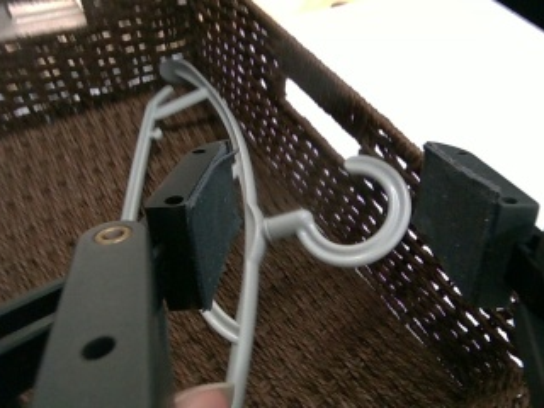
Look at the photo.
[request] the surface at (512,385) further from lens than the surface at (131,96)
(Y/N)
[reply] N
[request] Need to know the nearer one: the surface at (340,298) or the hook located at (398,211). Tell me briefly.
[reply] The hook located at (398,211) is in front.
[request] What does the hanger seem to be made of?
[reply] The hanger seems to be made of plastic.
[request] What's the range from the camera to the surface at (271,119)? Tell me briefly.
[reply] It's 0.29 m away.
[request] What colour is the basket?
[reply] The basket is dark brown.
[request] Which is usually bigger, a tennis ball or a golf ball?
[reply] A tennis ball is usually bigger than a golf ball.
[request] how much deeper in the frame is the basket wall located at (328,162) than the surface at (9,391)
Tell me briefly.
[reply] Approximately 0.19 m.
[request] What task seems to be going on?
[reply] Picking up a hanger
